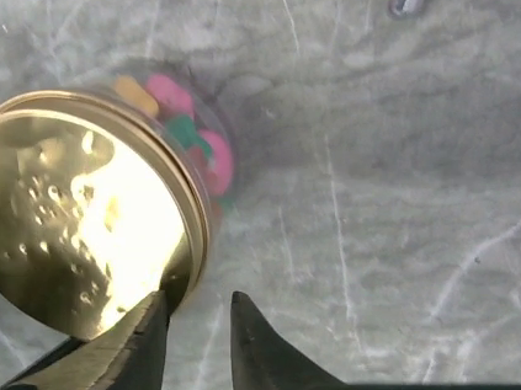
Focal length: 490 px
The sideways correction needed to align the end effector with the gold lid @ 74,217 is 4 cm left.
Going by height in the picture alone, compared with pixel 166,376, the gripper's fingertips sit higher.
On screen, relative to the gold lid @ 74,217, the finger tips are lower.
